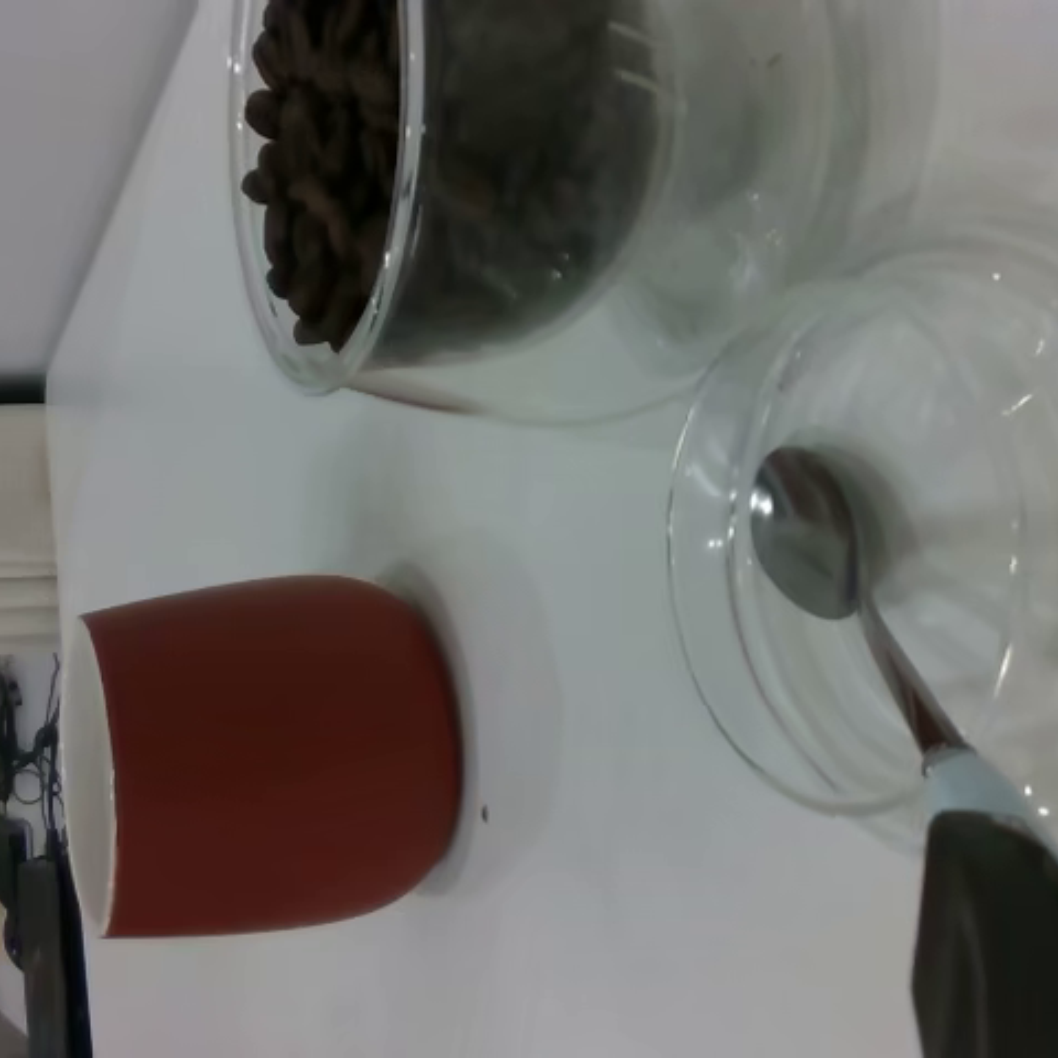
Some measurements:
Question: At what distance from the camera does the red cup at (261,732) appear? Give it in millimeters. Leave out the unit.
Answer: 317

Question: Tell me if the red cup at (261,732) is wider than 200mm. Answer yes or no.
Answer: No.

